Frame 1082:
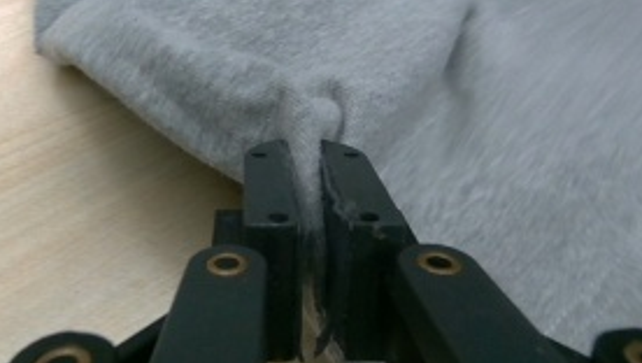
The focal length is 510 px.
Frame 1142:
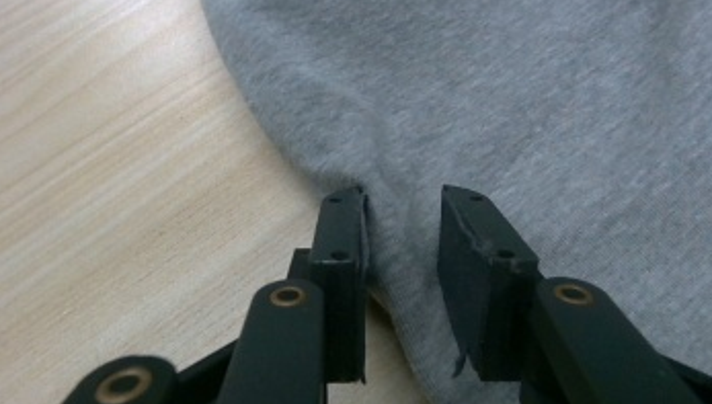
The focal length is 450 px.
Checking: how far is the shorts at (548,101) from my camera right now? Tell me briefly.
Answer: Maybe 4.5in.
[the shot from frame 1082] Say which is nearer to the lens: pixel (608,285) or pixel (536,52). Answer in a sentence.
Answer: The nearer one is pixel (608,285).
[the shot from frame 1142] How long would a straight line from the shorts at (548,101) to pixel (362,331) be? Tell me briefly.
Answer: Looks like 3.1in.
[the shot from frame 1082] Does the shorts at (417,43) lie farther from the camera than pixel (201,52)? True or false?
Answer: True.
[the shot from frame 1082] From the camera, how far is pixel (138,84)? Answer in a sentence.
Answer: Pixel (138,84) sits about 5.3in away.
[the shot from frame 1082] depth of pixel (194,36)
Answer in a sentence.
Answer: The camera is 5.8in from pixel (194,36).
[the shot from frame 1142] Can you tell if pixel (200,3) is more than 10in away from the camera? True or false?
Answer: False.
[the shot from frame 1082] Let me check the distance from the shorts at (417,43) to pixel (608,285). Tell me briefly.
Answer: Close to 3.8in.
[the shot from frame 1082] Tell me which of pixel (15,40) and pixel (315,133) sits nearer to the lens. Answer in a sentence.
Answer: Pixel (315,133) is in front.
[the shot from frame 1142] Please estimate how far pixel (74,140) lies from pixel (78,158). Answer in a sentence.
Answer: I get 0.3in.
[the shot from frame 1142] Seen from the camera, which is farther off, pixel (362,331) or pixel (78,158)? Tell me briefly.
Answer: Pixel (78,158).
